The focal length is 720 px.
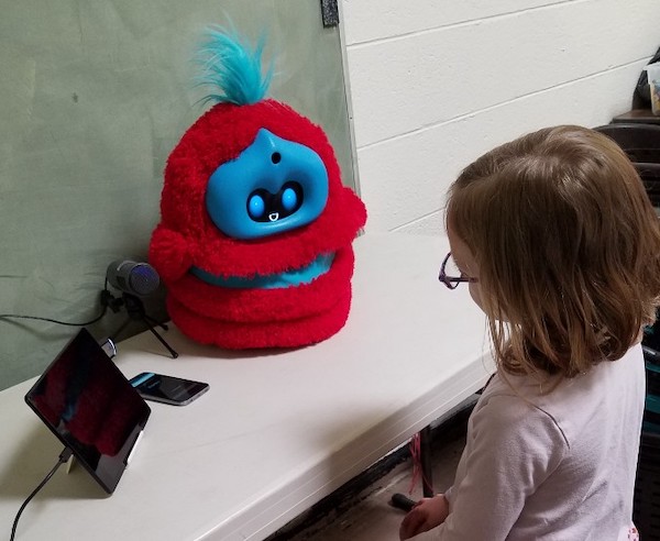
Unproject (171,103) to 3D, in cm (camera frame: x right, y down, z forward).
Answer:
(-26, -27, 118)

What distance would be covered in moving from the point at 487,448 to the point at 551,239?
0.22 m

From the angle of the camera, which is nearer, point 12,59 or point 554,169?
point 554,169

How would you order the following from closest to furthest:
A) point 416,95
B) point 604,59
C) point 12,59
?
point 12,59, point 416,95, point 604,59

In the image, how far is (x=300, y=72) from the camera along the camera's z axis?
1366 mm

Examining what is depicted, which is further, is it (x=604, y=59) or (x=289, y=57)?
(x=604, y=59)

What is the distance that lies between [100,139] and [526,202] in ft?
2.31

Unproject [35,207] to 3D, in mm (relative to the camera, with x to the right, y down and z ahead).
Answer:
(-431, -93, 1055)

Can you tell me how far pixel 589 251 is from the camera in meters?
0.66

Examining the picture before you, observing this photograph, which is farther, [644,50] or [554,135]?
[644,50]

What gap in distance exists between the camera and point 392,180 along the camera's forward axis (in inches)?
63.3

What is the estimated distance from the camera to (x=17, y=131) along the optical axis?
1019mm

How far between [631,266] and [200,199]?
22.3 inches

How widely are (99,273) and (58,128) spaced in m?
0.23

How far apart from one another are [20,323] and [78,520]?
437 millimetres

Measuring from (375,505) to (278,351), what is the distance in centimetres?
77

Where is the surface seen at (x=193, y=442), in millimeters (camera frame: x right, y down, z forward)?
(-159, 199, 835)

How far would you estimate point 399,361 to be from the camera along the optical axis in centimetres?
96

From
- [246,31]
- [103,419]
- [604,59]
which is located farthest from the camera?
[604,59]

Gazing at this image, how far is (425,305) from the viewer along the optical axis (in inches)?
43.9

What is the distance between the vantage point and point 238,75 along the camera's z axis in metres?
1.02

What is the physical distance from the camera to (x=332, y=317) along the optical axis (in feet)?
3.43

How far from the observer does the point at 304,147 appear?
1.03 meters
